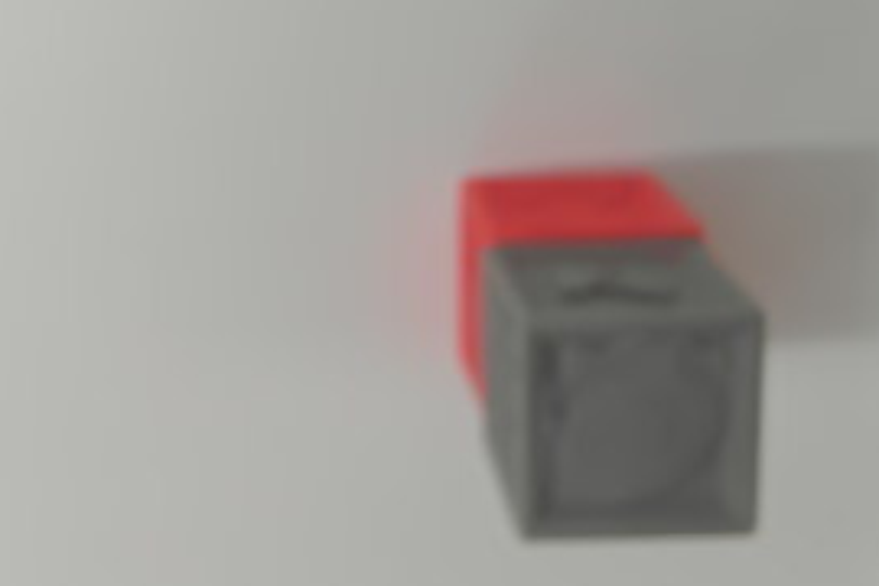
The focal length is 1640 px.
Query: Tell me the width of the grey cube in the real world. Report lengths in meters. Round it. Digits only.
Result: 0.06
